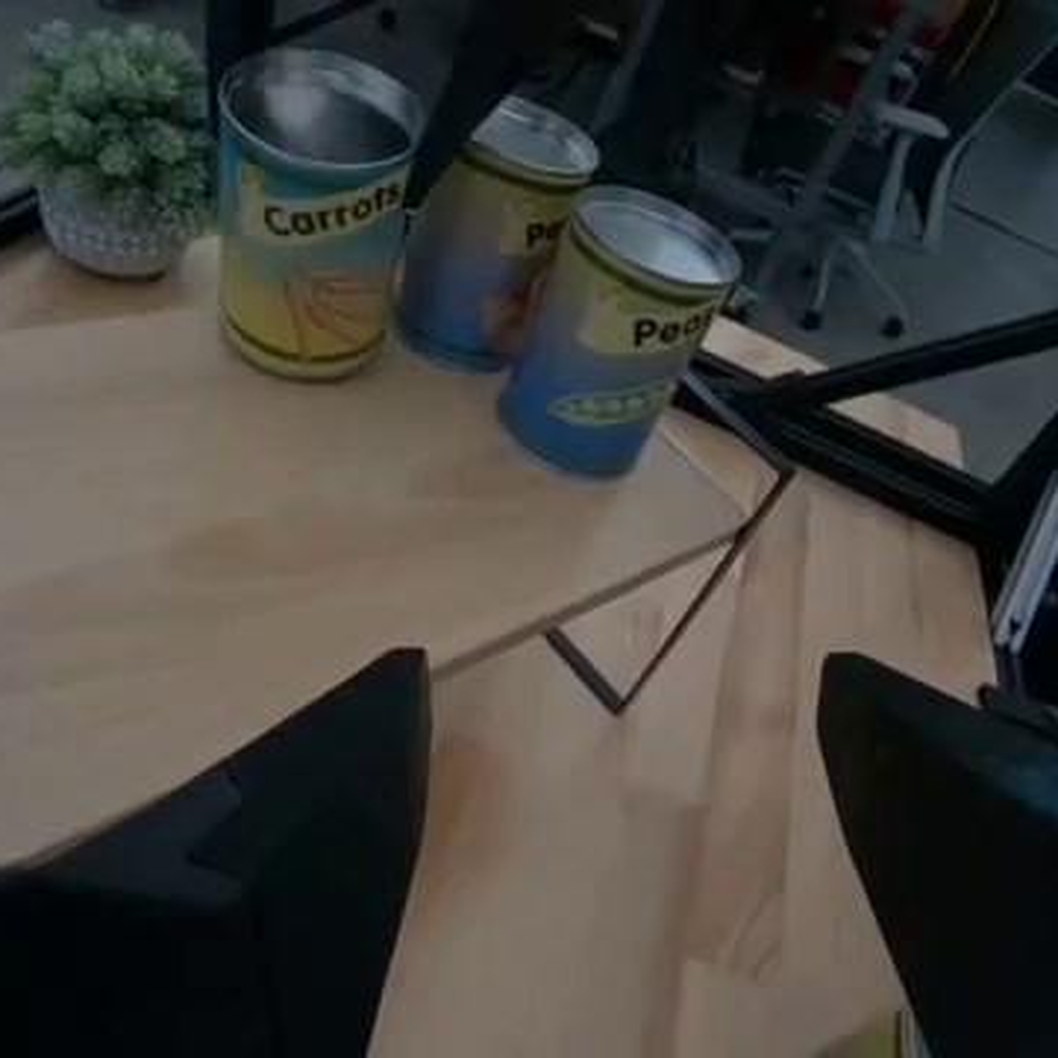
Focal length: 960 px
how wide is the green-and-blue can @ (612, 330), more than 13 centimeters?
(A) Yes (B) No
B
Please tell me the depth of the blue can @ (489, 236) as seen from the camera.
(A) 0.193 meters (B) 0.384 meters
B
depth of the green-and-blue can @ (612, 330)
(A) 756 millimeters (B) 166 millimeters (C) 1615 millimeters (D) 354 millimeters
D
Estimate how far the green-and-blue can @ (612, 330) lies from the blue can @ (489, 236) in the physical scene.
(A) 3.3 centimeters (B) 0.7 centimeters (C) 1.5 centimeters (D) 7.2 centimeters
D
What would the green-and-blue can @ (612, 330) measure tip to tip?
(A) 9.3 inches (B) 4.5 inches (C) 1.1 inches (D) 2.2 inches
B
